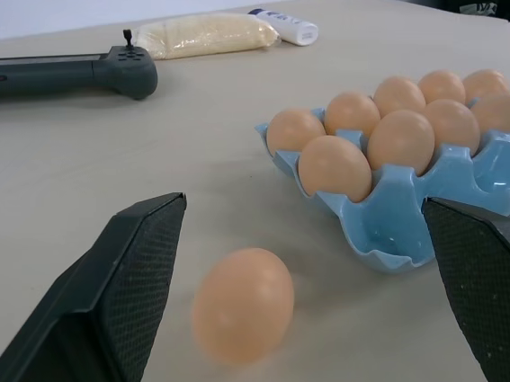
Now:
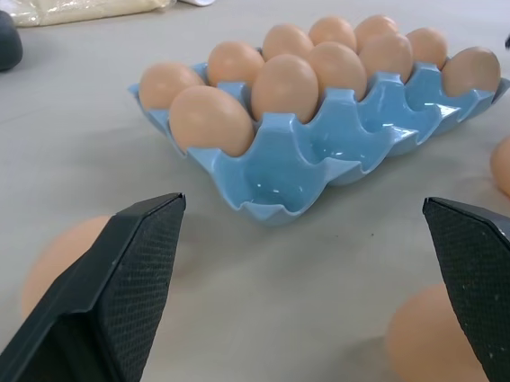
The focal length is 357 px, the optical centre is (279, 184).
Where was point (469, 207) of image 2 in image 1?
on the gripper
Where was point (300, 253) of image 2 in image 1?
[413, 304]
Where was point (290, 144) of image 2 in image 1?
[408, 196]
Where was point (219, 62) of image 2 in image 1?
[338, 110]
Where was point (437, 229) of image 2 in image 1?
on the gripper
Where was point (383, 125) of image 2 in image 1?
[495, 183]
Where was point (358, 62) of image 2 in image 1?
[473, 120]
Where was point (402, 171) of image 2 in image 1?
out of view
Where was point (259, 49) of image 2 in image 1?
[371, 98]
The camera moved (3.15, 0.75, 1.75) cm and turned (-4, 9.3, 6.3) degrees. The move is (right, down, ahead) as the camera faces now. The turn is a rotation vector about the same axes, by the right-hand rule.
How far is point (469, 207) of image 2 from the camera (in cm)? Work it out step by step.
Match in image 1: it moves with the camera, so can't triangulate
Estimated depth ≈ 8.7 cm
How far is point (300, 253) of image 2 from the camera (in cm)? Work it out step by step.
Match in image 1: (413, 304)
Lens distortion: small
Corrected for the turn = (413, 304) rotated by (4, -9.3, -6.3) degrees = (358, 261)
Parallax in x = 358 - 300 = 58 px
Pixels from centre = 358 - 279 = 79 px
Depth = (focal length * move right - pixels from centre * move ahead) / parallax = (357 * 3.15 - 79 * 1.75) / 58 = (1124.55 - 138.25) / 58 = 986.3 / 58 = 17.0 cm
